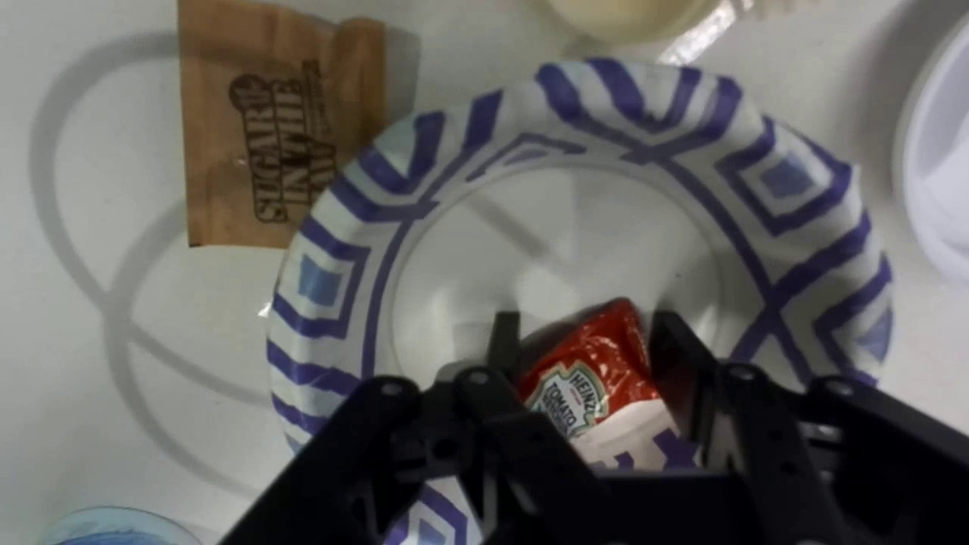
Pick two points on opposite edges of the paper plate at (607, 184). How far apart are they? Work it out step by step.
Actual span ≈ 13.5 cm
Edge pixels: (282, 270), (862, 206)
Span in the image = √((862 − 282)² + (270 − 206)²) = 584 px
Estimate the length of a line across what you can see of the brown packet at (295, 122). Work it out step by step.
Actual span ≈ 4.6 cm
Edge pixels: (183, 124), (386, 122)
Span in the image = √((386 − 183)² + (124 − 122)²) = 203 px
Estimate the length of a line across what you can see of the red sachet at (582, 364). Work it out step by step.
Actual span ≈ 2.8 cm
Edge pixels: (569, 335), (607, 416)
Span in the image = √((607 − 569)² + (416 − 335)²) = 89 px
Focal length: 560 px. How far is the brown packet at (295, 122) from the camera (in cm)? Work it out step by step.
Depth = focal length × actual span / span in the image = 560 × 4.6 / 203 = 12.7 cm
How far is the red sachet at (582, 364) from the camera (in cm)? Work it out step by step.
Depth = focal length × actual span / span in the image = 560 × 2.8 / 89 = 17.6 cm
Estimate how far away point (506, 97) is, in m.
0.110
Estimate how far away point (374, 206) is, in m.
0.123
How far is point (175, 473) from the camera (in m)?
0.195
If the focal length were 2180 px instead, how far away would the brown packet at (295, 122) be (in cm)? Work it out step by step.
Depth = focal length × actual span / span in the image = 2180 × 4.6 / 203 = 49.4 cm
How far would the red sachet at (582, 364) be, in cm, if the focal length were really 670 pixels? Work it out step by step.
Depth = focal length × actual span / span in the image = 670 × 2.8 / 89 = 21.1 cm
